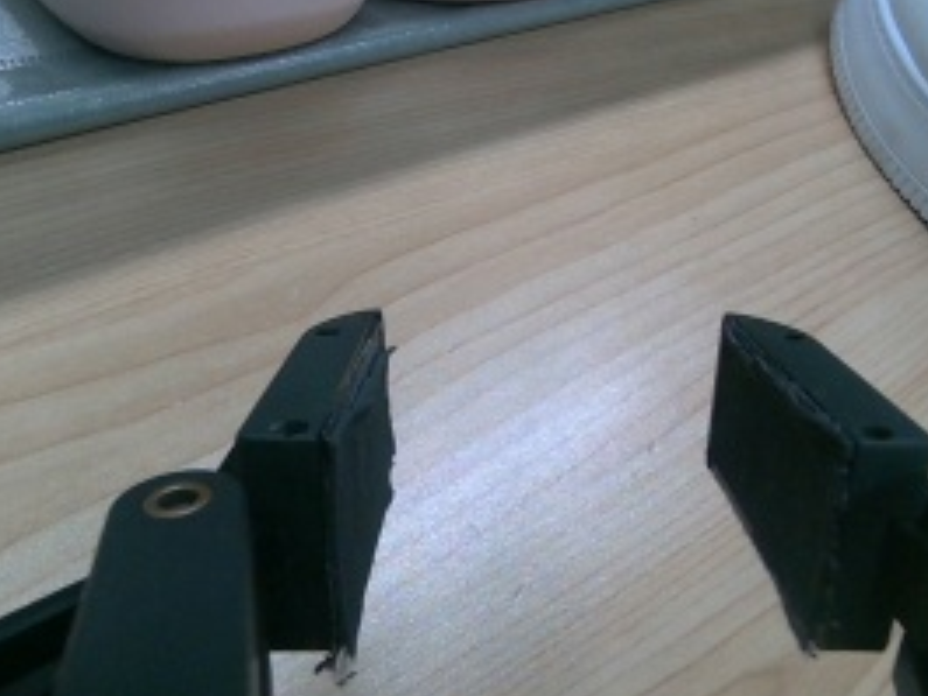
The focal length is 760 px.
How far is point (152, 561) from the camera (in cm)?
6.7
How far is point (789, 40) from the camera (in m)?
0.30
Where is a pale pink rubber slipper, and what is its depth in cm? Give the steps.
Pixel: (166, 12)
Endpoints: (57, 13), (351, 13)
Apparent size = 351 - 57 = 294 px
Physical size: about 7.5 cm
Depth = focal length * physical size / apparent size = 760 * 7.5 / 294 = 19.4 cm
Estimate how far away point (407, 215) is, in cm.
20.4
